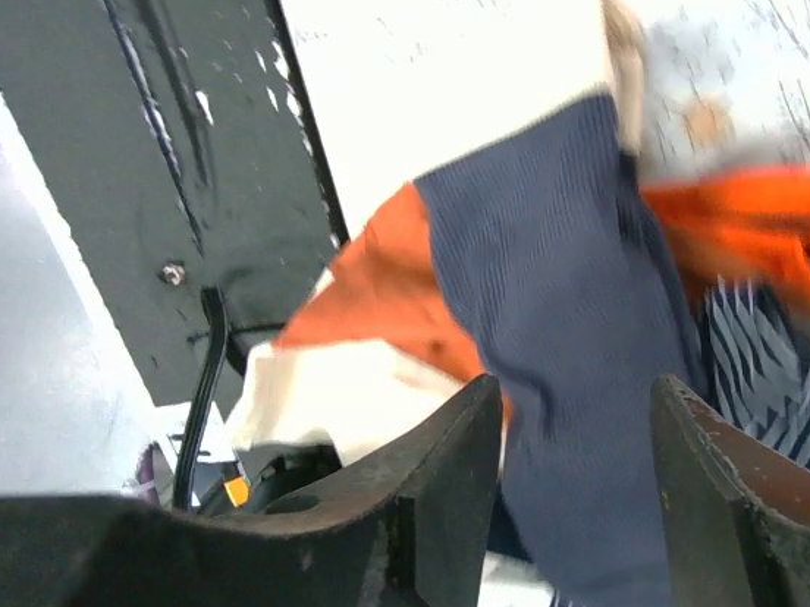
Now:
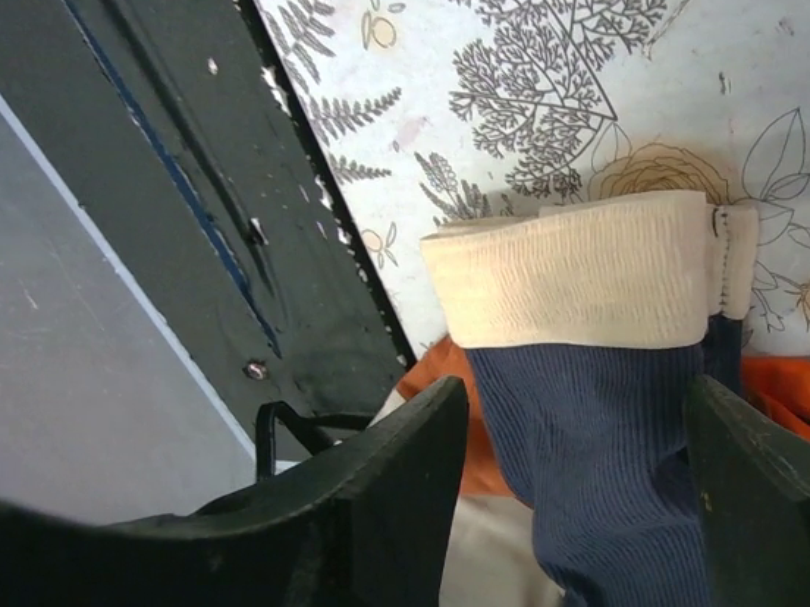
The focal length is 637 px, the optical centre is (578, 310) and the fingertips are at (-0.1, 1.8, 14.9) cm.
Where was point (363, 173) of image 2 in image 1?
[321, 36]
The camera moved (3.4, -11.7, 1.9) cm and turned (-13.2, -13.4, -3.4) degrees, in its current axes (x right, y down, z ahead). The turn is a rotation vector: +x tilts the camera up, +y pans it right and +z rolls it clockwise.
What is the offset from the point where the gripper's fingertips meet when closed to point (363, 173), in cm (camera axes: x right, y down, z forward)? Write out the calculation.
Same point in image 1: (321, 36)
Lens distortion: small
Corrected for the turn = (321, 36) rotated by (13.2, 13.4, 3.4) degrees = (481, -147)
Disparity in y = -147 − 173 = -320 px
Pixels from centre = -147 − 310 = -457 px
Depth = (focal length × move down − pixels from centre × move ahead) ÷ disparity = (637 × (-11.7) − (-457) × 1.9) ÷ (-320) = (-7452.9 − (-868.3)) ÷ (-320) = -6584.6 ÷ (-320) = 20.6 cm
Right of the camera = (x − centre x) × depth ÷ focal length = (363 − 578) × 20.6 ÷ 637 = -7.0 cm
Down from the camera = (y − centre y) × depth ÷ focal length = (173 − 310) × 20.6 ÷ 637 = -4.4 cm
Offset = (right, down, depth) − fingertips = (-7.0, -4.4, 20.6) − (-0.1, 1.8, 14.9) = (-6.9, -6.2, 5.7) cm
Would closing now pinch that exact spot? no
